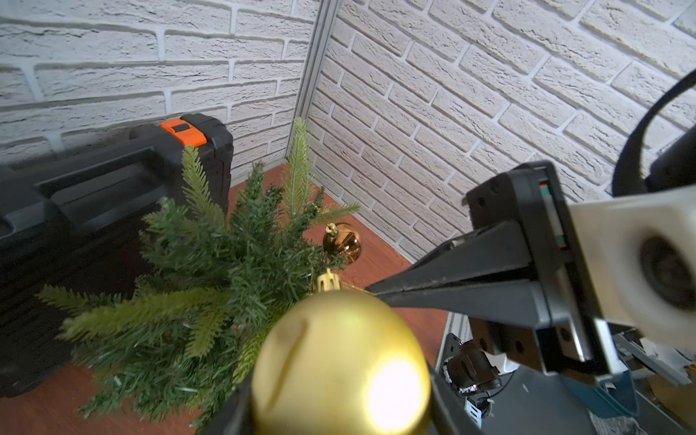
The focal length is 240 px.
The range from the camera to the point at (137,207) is 30.9 cm.
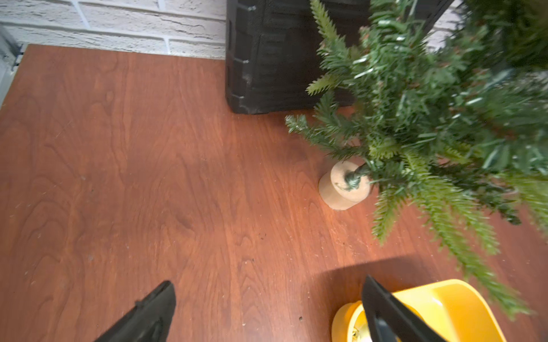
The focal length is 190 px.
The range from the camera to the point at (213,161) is 34.6 cm.
